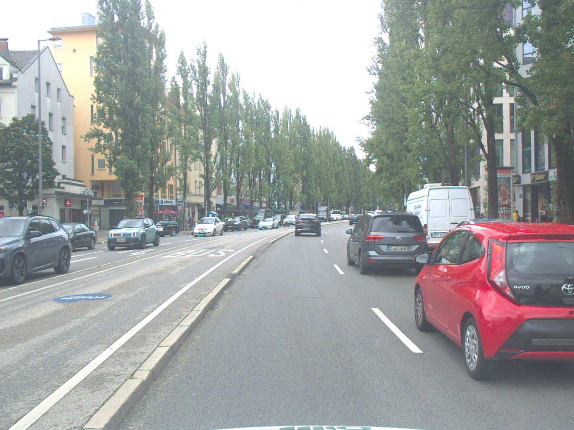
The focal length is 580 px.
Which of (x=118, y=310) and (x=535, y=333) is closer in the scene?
(x=535, y=333)

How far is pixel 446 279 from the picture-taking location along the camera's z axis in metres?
6.64

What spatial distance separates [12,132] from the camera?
5315cm

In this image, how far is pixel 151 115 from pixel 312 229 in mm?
25630

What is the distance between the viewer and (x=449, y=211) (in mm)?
20538

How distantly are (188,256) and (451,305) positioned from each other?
14666 millimetres

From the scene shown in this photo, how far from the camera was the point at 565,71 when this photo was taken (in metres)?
14.8

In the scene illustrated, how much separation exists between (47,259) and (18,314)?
7.71 meters

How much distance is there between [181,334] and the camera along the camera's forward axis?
6.88 m

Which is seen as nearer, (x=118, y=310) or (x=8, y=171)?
(x=118, y=310)

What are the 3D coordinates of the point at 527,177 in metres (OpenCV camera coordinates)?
(18.16, -2.69, 43.39)

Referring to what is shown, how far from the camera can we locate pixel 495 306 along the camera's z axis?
16.7ft

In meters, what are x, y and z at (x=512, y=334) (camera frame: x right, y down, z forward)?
(1.93, 0.98, 4.93)

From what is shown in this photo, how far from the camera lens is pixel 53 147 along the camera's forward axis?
67.0 meters

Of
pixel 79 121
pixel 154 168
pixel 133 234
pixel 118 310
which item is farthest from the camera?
pixel 79 121

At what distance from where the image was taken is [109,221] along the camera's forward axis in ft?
253

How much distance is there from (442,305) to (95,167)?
7304 cm

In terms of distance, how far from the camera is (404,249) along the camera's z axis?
14708mm

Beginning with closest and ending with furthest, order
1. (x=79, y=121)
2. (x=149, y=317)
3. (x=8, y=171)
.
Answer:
(x=149, y=317)
(x=8, y=171)
(x=79, y=121)

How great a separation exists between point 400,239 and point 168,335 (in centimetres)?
893

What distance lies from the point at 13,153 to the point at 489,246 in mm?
53624

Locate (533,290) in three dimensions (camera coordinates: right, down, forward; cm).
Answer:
(214, 63, 501)
